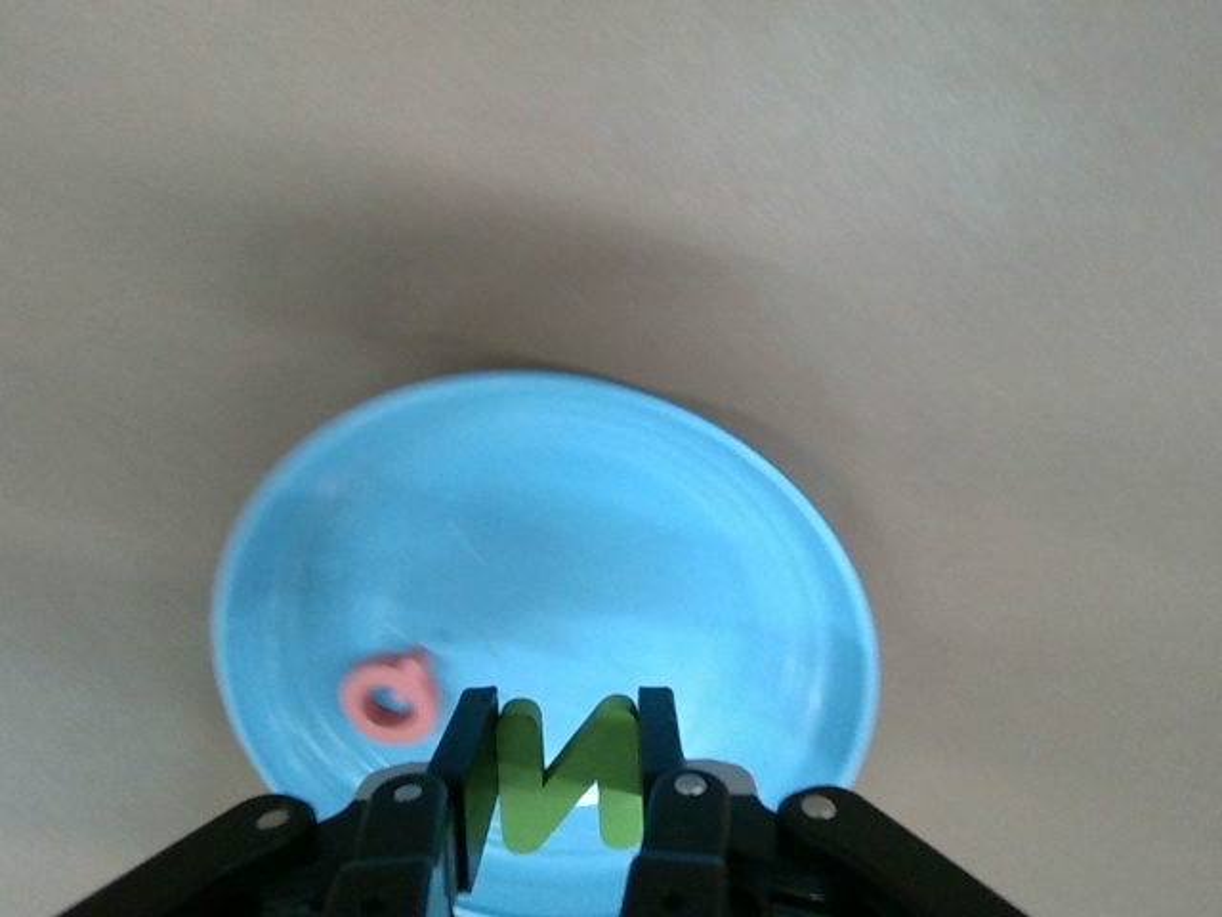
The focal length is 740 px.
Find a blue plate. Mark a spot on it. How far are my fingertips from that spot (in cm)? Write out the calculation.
Where the fingertips would meet: pixel (566, 730), depth ≈ 16.4 cm
Blue plate: pixel (579, 543), depth ≈ 22.4 cm
Forward = object depth - fingertip depth = 22.4 - 16.4 = 6.0 cm
Right of the fingertips ≈ 0.0 cm
Down from the fingertips ≈ -3.5 cm
Straight-line distance = √(forward² + right² + down²) = √(6.0² + 0.0² + (-3.5)²) = 6.9 cm
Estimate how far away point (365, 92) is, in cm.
18.9
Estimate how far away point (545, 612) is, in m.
0.233
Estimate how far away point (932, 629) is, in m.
0.234
